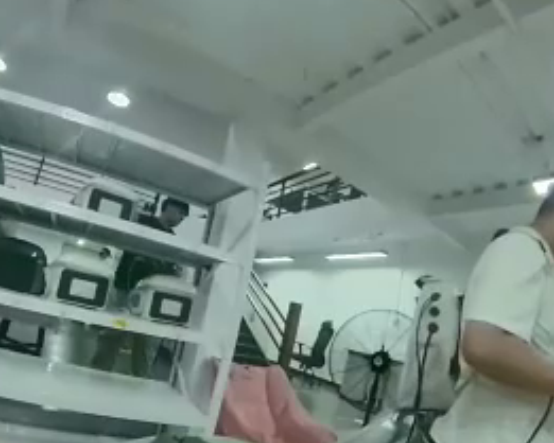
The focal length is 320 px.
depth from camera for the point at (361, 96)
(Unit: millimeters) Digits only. 2329
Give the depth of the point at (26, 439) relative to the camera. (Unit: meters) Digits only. 1.119
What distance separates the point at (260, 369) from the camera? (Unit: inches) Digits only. 83.7
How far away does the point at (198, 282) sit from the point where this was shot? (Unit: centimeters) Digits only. 199.0
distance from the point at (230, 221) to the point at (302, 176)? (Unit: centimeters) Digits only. 457.5
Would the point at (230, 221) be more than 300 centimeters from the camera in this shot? No
